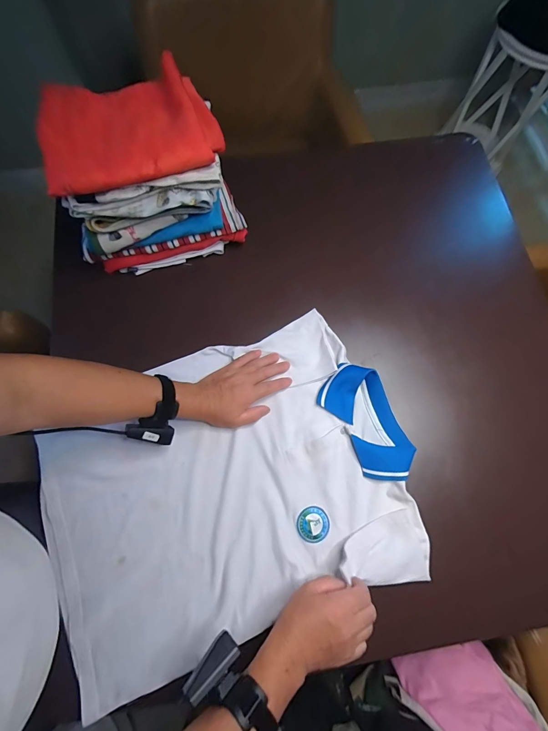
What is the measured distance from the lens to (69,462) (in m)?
0.54

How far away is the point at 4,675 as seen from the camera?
0.26 meters

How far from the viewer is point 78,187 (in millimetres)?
469

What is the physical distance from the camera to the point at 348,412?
1.874 ft

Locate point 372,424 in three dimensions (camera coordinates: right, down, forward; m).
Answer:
(0.173, 0.104, 0.568)

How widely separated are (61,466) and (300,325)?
0.48 m

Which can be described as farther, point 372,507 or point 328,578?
point 372,507

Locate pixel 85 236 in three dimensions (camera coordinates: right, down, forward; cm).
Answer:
(-35.1, -23.9, 60.5)

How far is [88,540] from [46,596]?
160 millimetres

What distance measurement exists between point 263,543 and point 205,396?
250 mm

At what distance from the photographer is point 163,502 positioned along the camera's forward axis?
52.7 cm

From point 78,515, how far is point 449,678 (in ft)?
2.39

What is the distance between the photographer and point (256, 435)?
56.3cm

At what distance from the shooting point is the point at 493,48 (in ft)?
4.32

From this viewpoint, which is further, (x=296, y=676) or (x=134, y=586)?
(x=134, y=586)

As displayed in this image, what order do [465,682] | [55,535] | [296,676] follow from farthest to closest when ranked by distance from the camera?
[465,682] → [55,535] → [296,676]

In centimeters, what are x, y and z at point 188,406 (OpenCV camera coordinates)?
(-13.4, 6.5, 50.9)

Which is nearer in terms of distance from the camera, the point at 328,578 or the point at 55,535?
the point at 328,578

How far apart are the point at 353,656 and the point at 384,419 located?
329 millimetres

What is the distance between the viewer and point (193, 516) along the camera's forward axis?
0.52 m

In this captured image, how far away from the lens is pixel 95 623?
19.04 inches

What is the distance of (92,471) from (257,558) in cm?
30.1

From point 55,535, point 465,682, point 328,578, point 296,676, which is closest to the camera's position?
point 296,676
